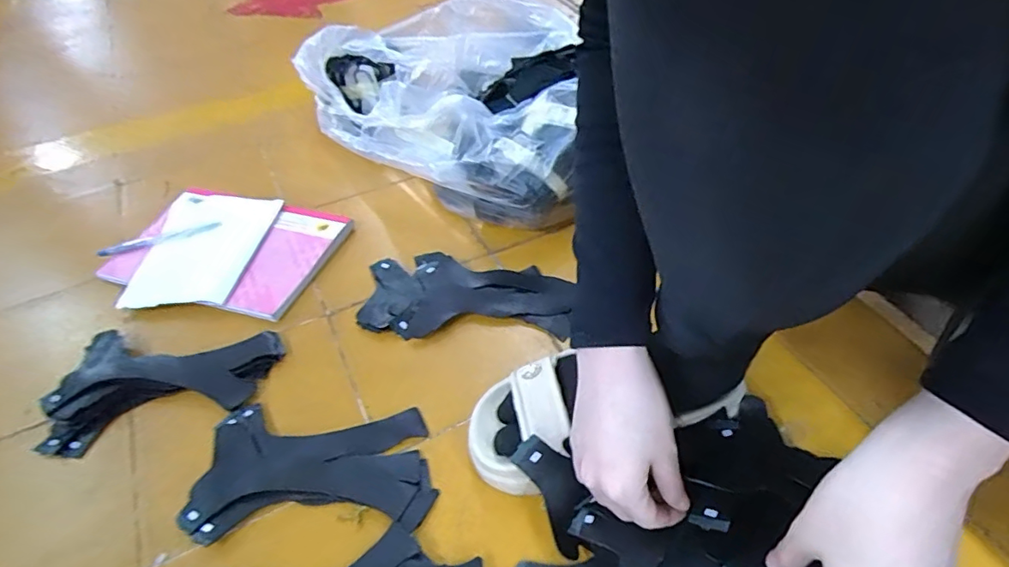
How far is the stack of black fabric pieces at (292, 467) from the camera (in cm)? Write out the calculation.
Edges: (180, 511), (438, 493)
Actual size ≈ 23.1 cm
Apparent size = √((438 - 180)² + (511 - 493)²) = 259 px
Focal length ≈ 530 px
Distance from the camera = focal length · actual size / apparent size = 530 · 23.1 / 259 = 47.3 cm
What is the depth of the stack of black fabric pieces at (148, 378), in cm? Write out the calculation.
Edges: (42, 411), (280, 337)
Actual size ≈ 24.7 cm
Apparent size = √((280 - 42)² + (411 - 337)²) = 249 px
Distance from the camera = focal length · actual size / apparent size = 530 · 24.7 / 249 = 52.6 cm
